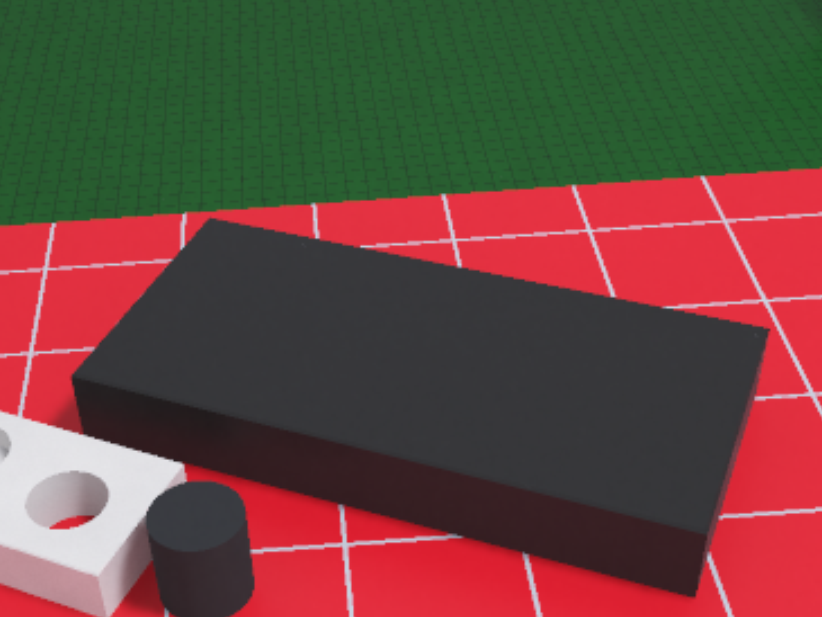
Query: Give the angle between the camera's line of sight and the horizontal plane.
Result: 36 deg
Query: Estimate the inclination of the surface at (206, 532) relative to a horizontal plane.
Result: 0 deg
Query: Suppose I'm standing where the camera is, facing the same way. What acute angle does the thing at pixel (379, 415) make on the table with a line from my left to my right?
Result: 20 deg
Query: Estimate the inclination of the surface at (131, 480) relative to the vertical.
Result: 90 deg
